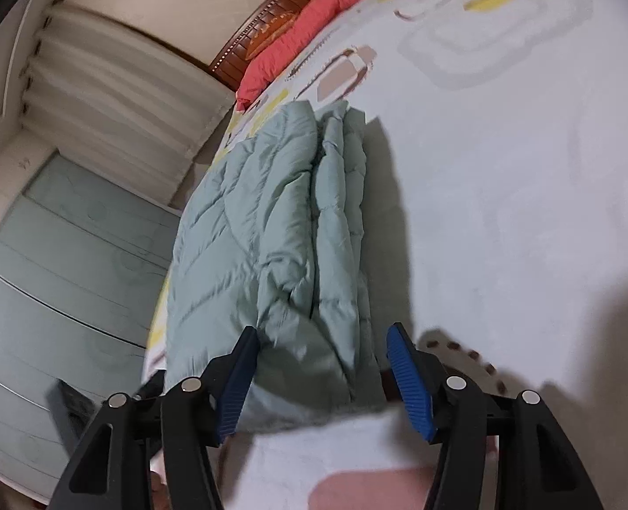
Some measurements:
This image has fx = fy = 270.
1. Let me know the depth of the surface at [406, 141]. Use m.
0.187 m
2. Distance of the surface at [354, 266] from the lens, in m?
0.129 m
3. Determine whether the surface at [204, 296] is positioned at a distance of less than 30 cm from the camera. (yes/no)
yes
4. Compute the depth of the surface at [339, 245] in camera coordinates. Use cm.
12.9 cm
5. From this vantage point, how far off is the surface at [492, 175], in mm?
121 mm
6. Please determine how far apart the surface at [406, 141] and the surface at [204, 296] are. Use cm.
18.3 cm
